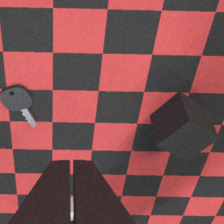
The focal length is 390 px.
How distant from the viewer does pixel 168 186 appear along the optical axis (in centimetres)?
39.0

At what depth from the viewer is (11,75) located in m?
0.275

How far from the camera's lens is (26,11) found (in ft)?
0.790

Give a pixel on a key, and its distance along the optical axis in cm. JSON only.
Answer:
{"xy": [18, 101], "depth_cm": 28.9}

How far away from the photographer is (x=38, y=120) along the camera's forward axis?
31.0cm

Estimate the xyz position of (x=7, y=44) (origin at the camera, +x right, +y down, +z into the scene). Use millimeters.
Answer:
(-71, -46, 257)

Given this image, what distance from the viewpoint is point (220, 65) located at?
0.944ft

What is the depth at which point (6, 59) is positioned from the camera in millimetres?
265

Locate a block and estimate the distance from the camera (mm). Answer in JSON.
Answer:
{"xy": [182, 126], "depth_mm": 282}

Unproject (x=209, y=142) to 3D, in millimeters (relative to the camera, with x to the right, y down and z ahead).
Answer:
(71, 22, 296)

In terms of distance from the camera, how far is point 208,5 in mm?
251

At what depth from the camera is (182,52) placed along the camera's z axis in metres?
0.276
